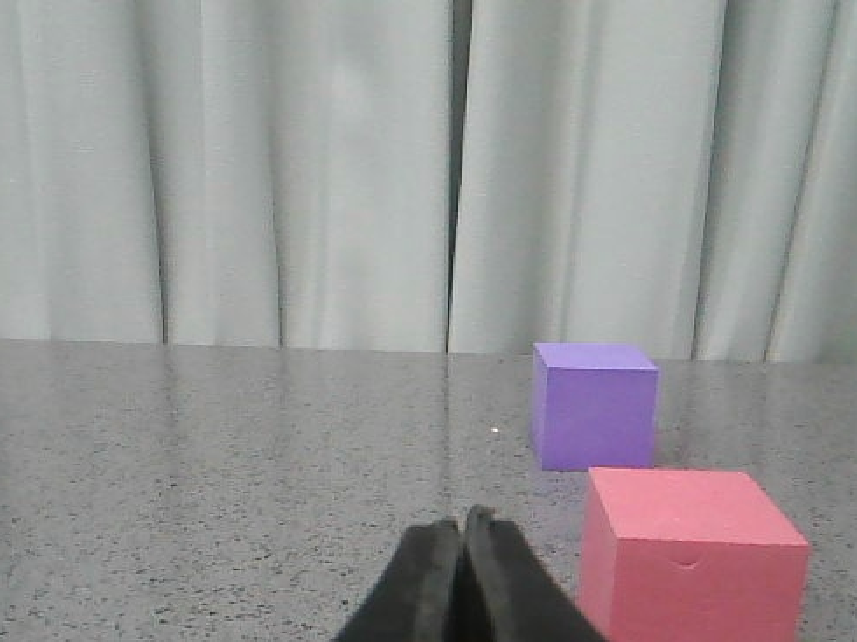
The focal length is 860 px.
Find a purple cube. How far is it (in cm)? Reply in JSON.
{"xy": [595, 403], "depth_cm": 46.7}
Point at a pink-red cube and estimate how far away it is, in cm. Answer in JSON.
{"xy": [693, 583], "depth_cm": 26.7}
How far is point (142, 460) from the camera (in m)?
0.470
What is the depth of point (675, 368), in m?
0.711
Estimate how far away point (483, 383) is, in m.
0.645
